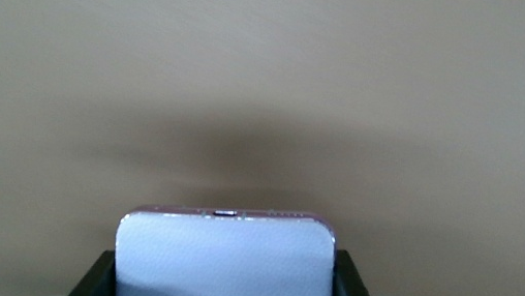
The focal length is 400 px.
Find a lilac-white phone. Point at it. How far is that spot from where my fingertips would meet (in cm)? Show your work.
Where the fingertips would meet: at (225, 264), depth ~ 16.4 cm
Lilac-white phone: at (216, 284), depth ~ 12.9 cm
Forward = object depth - fingertip depth = 12.9 - 16.4 = -3.5 cm
Right of the fingertips ~ -0.1 cm
Down from the fingertips ~ -0.7 cm
Straight-line distance = sqrt(forward**2 + right**2 + down**2) = sqrt((-3.5)**2 + (-0.1)**2 + (-0.7)**2) = 3.6 cm
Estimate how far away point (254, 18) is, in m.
0.209
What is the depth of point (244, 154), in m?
0.218
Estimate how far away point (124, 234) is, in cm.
13.2
